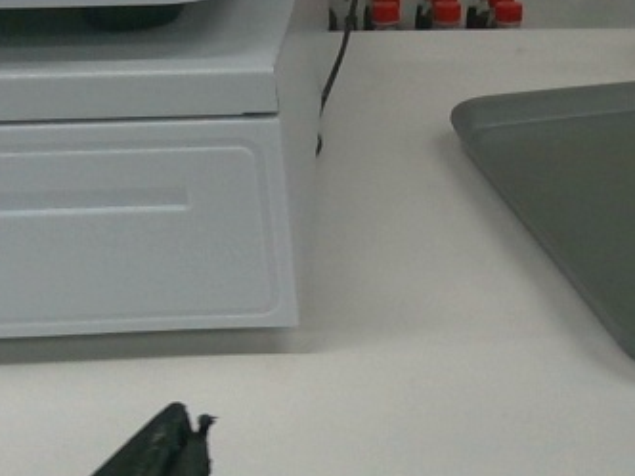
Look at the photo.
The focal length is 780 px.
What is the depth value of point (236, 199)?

25.5 centimetres.

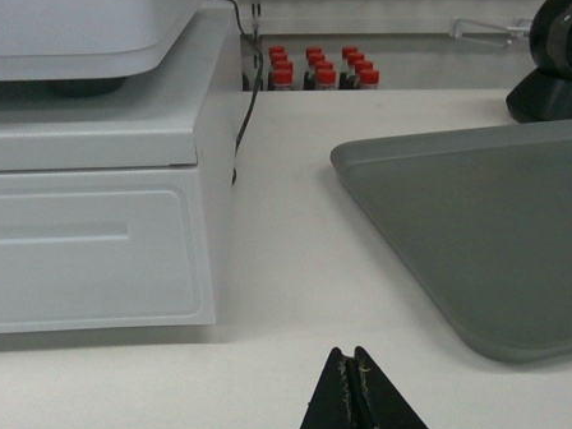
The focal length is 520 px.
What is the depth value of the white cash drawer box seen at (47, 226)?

20.9 centimetres.

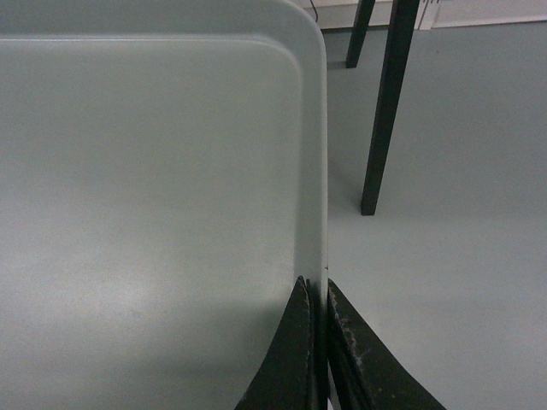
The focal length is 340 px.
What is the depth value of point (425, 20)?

116.3 centimetres.

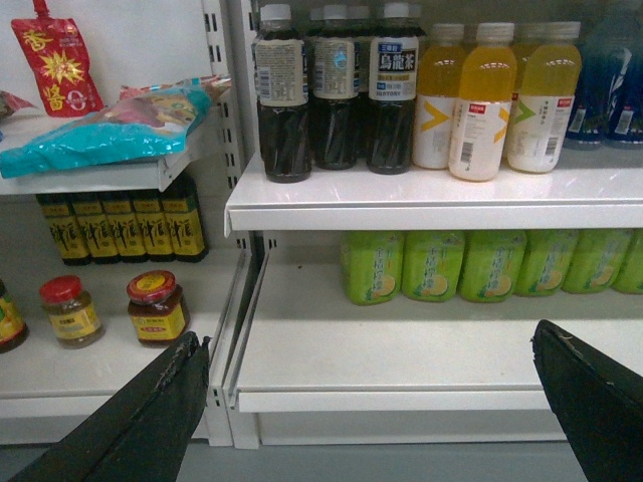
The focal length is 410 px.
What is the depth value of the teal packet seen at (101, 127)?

43.9 centimetres.

